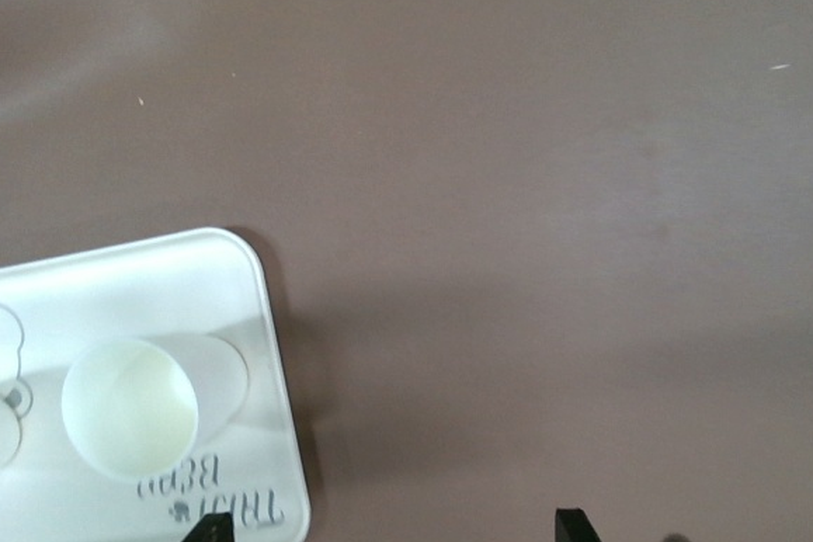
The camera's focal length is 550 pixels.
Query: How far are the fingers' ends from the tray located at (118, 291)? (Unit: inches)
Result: 11.4 inches
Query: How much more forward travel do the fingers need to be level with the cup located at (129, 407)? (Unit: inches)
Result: 6.4 inches
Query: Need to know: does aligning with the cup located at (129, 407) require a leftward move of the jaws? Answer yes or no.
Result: Yes
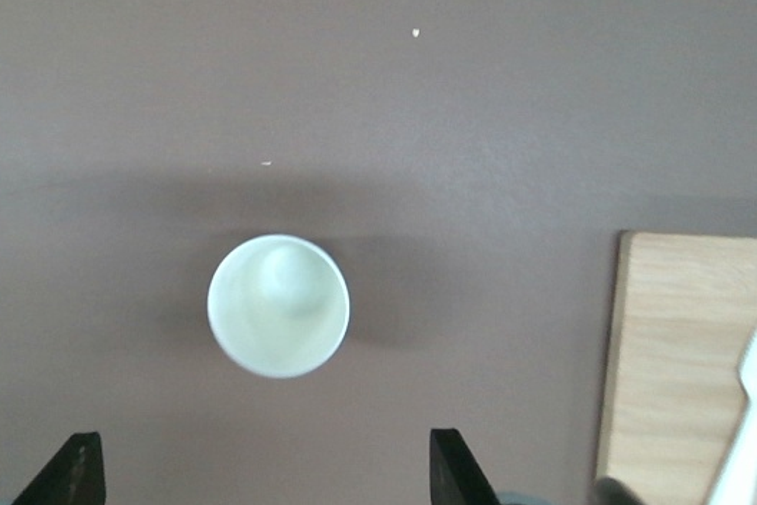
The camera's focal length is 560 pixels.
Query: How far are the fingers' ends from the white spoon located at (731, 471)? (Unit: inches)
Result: 13.2 inches
